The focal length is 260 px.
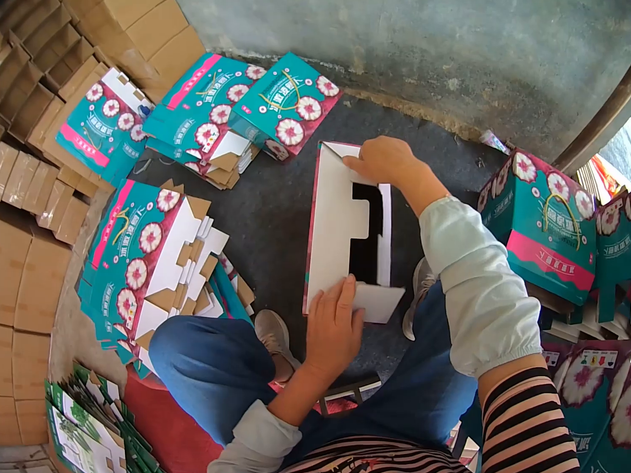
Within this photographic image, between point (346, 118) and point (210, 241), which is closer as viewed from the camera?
point (210, 241)

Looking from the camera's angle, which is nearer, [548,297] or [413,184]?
[413,184]

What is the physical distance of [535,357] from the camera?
0.15m

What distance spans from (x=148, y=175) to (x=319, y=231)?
98.8 cm

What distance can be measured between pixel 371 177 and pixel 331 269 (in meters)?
0.16

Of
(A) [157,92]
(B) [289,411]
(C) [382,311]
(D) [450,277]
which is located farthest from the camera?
(A) [157,92]

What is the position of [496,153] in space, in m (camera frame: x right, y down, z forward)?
(0.666, -0.311, 0.760)

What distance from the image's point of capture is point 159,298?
23.31 inches

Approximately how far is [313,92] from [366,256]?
65.2 centimetres

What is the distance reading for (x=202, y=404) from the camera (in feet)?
0.96

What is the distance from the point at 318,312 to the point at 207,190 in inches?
29.77

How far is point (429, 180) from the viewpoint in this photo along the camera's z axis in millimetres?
293

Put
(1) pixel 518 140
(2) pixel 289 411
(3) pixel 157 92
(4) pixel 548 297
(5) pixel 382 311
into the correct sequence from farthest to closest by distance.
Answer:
(3) pixel 157 92 → (1) pixel 518 140 → (4) pixel 548 297 → (5) pixel 382 311 → (2) pixel 289 411

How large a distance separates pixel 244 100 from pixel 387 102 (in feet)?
1.83

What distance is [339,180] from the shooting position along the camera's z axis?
0.45m

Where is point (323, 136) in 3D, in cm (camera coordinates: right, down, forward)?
(2.8, -38.6, 95.0)

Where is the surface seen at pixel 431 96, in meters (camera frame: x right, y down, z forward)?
(0.428, -0.525, 0.800)

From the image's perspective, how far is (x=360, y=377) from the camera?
65.1 centimetres

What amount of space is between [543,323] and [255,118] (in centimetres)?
113.6

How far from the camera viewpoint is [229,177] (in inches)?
33.67

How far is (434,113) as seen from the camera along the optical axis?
85.6 cm

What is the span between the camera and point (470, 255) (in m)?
0.23

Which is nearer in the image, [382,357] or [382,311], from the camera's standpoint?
[382,311]
